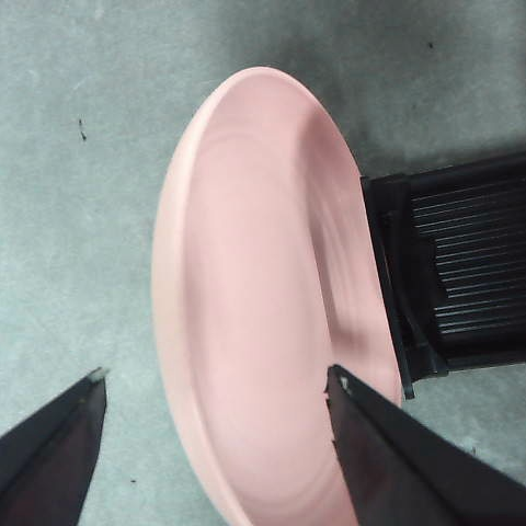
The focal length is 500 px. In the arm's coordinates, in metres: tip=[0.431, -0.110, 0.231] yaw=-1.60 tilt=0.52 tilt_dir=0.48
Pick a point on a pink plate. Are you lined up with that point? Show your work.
Pink plate: at (259, 296)
Going straight down, the gripper lands at: (283, 350)
Error right in the image ≈ -0.009 m
Error up in the image ≈ 0.025 m
Image right, in the arm's axes = (cos(yaw), sin(yaw)) = (cos(-1.60), sin(-1.60)) = (-0.029, -1.000)
Image up, in the arm's axes = (-sin(yaw), cos(yaw)) = (1.000, -0.029)
Move = error right · image right + error up · image up = -0.009 · (-0.029, -1.000) + 0.025 · (1.000, -0.029) = (0.025, 0.008) m
Goal = tip + move = (0.431, -0.110) + (0.025, 0.008) = (0.456, -0.102) m
Length of the move = √(0.025² + 0.008²) = 0.026 m
Lined up (within 0.02 m)? 0.026 ≥ 0.02, so no
